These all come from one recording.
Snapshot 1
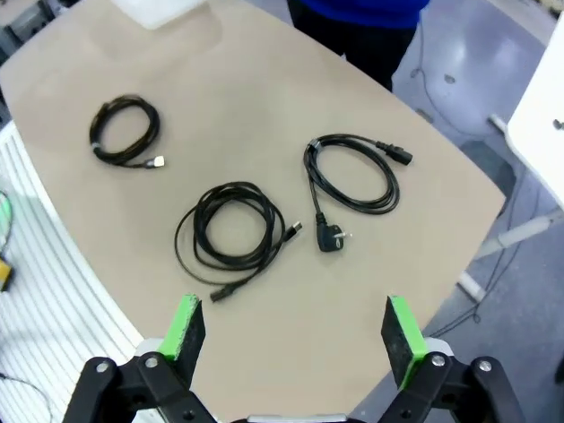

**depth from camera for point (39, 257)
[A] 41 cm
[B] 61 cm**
[B] 61 cm

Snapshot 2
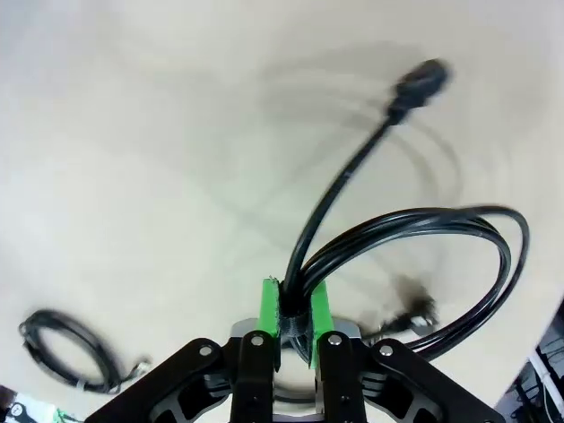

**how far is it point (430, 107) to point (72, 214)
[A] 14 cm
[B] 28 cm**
[B] 28 cm

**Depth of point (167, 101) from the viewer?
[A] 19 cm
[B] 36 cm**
[A] 19 cm

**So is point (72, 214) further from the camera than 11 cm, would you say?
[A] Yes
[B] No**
[A] Yes

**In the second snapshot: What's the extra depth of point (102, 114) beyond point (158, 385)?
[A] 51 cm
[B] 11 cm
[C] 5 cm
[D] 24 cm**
[B] 11 cm

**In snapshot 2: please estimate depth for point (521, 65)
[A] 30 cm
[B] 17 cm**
[B] 17 cm

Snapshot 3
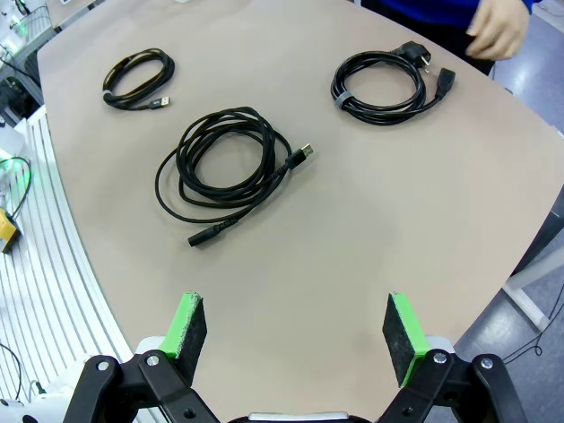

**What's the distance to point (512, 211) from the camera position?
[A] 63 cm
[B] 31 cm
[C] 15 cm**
[B] 31 cm

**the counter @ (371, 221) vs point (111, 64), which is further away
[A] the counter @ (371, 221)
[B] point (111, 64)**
[B] point (111, 64)

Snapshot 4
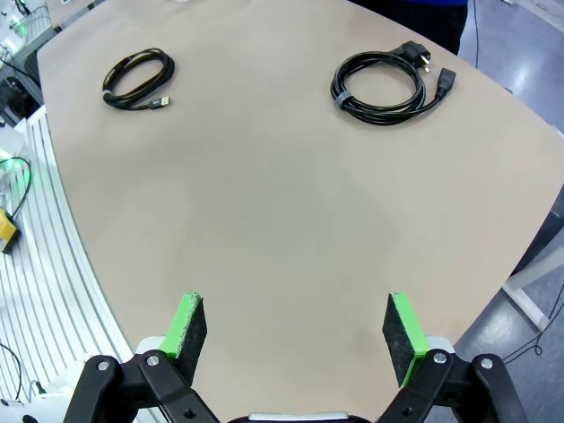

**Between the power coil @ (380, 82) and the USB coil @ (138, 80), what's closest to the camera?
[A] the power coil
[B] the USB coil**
[A] the power coil

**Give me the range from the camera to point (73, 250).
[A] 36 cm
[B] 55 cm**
[B] 55 cm

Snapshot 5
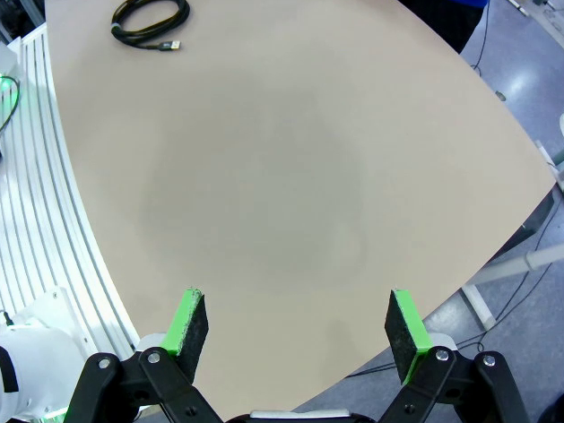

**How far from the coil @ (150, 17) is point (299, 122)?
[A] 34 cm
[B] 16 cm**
[A] 34 cm

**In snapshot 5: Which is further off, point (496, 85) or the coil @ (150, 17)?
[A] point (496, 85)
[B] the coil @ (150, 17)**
[A] point (496, 85)

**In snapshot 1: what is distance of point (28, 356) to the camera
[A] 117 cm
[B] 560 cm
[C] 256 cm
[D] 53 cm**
[D] 53 cm

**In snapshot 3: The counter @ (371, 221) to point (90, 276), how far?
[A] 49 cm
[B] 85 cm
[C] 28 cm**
[A] 49 cm

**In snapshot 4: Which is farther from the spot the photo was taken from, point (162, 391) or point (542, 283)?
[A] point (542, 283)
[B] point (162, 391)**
[A] point (542, 283)

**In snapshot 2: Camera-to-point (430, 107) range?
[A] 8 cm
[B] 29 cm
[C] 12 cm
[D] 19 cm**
[D] 19 cm

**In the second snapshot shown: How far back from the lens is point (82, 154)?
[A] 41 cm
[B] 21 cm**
[B] 21 cm

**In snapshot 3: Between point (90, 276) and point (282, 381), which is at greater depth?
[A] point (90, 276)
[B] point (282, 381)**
[A] point (90, 276)

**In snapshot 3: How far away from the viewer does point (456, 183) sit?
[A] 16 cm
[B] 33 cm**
[B] 33 cm

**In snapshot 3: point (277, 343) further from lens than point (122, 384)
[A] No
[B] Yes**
[B] Yes

